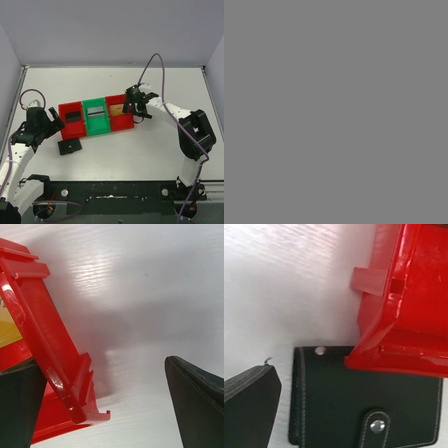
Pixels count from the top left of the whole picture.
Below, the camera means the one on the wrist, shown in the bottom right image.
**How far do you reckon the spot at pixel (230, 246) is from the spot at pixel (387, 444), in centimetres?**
17 cm.

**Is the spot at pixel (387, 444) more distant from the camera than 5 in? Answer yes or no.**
Yes.

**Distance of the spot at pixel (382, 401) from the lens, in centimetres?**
26 cm.

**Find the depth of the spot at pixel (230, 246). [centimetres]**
24 cm.

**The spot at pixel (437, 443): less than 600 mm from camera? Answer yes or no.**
Yes.

